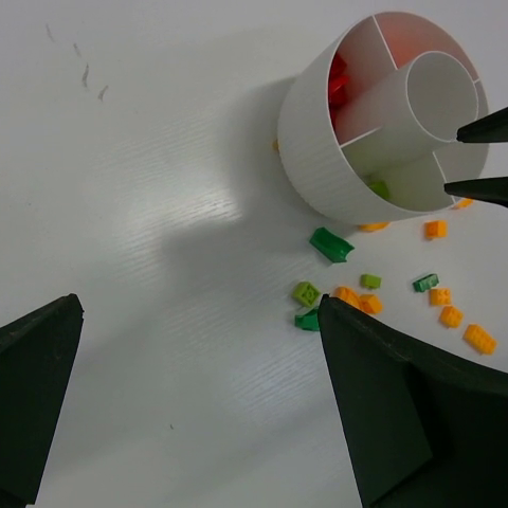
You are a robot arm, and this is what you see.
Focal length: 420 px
Prompt: whats the distance to the small orange brick @ (x=451, y=316) from the gripper fingers
Give it in metres. Leave out the unit.
Response: 0.347

Prompt: Along the approach vector, what's the offset from the TCP to the orange square @ (x=439, y=295) in metres? Leave out the unit.
Response: 0.142

Prompt: lateral offset of the orange square @ (x=439, y=295) from the gripper fingers in metres?
Response: 0.223 right

